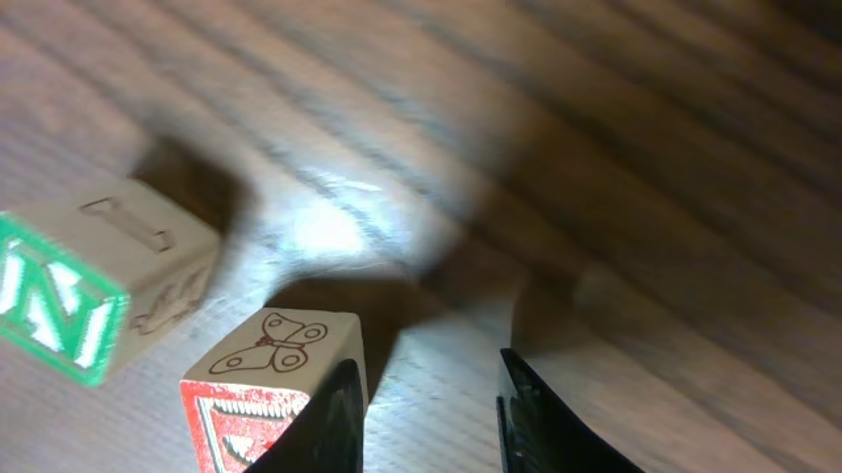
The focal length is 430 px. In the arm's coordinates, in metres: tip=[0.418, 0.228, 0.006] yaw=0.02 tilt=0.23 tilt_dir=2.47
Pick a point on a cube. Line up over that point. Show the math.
Cube: pixel (109, 254)
Spot straight below the gripper: (425, 358)
Error right in the picture ≈ -0.059 m
Error up in the picture ≈ 0.032 m
Picture right, in the arm's axes = (cos(yaw), sin(yaw)) = (cos(0.02), sin(0.02)) = (1.000, 0.020)
Picture up, in the arm's axes = (-sin(yaw), cos(yaw)) = (-0.020, 1.000)
Move = error right × picture right + error up × picture up = -0.059 × (1.000, 0.020) + 0.032 × (-0.020, 1.000) = (-0.060, 0.031) m
Goal = tip + move = (0.418, 0.228) + (-0.060, 0.031) = (0.358, 0.259) m
Distance to move = √((-0.060)² + 0.031²) = 0.068 m
Lined up already (within 0.02 m)? 0.068 ≥ 0.02, so no
